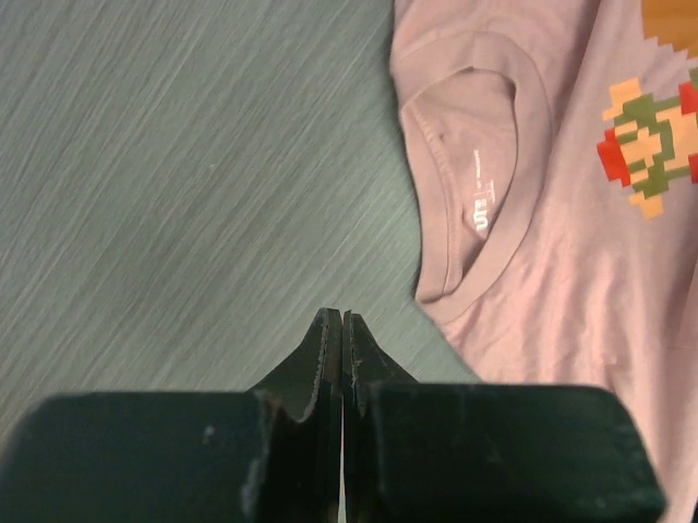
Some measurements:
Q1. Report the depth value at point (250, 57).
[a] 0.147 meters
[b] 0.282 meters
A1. b

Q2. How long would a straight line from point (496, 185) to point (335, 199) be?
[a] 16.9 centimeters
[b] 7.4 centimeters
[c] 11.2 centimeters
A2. c

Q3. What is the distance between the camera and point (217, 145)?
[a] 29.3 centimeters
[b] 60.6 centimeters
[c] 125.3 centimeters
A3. a

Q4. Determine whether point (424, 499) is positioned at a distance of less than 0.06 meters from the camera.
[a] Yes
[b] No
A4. a

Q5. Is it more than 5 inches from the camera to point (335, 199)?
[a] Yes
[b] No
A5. a

